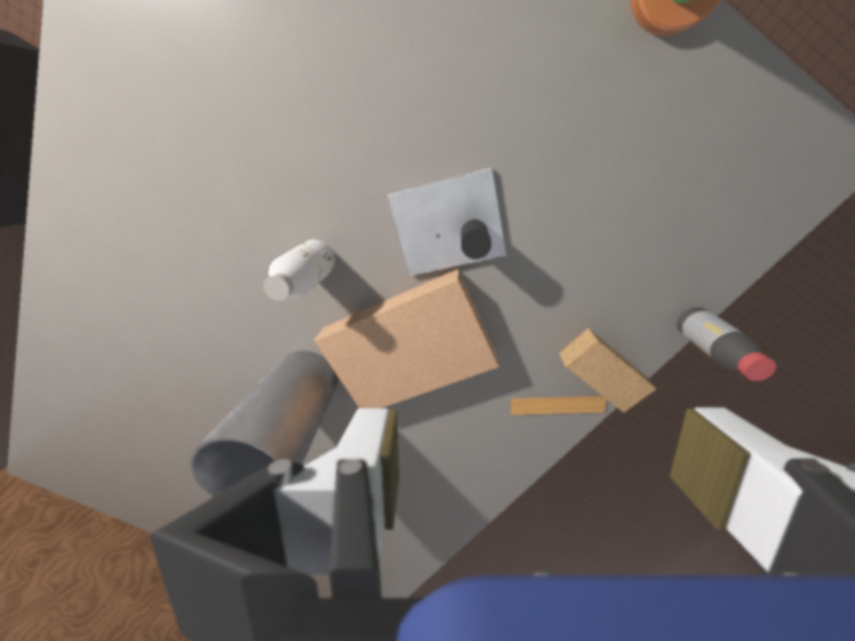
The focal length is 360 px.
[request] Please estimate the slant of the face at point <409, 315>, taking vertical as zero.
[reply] 90°
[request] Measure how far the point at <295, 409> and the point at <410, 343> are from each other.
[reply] 18.0 cm
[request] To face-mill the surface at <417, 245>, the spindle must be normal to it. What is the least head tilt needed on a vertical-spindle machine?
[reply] 0°
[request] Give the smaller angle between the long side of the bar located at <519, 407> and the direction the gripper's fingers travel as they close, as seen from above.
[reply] 5°
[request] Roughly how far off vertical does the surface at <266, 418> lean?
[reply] 2°
